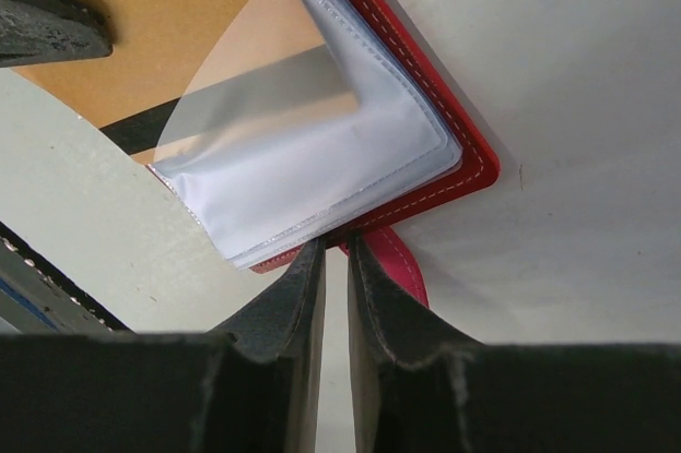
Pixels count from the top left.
In which lateral direction, left or right, does the red card holder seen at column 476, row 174 sit relative to the gripper? right
Give me the depth of the red card holder. A rough figure will do. 116 mm
